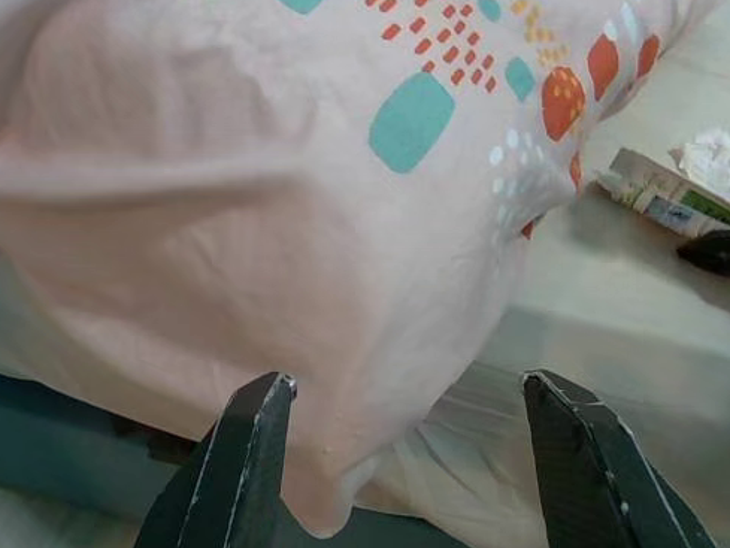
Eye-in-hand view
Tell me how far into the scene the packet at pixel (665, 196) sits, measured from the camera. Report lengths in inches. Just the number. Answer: 14.1
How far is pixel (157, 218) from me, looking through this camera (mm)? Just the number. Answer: 217
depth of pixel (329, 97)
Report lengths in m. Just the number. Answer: 0.206
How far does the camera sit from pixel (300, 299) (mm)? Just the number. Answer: 206
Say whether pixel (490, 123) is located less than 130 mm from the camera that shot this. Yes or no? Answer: no
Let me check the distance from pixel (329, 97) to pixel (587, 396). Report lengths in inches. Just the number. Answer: 5.7
